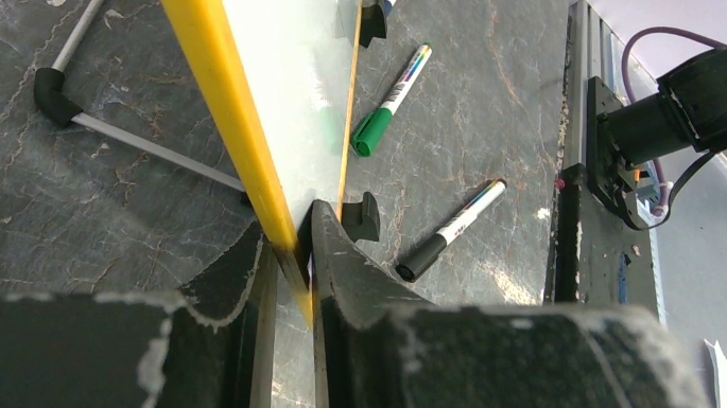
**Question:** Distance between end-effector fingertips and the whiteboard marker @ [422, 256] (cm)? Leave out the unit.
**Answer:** 14.1

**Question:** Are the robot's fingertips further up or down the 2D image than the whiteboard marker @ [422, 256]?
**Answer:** up

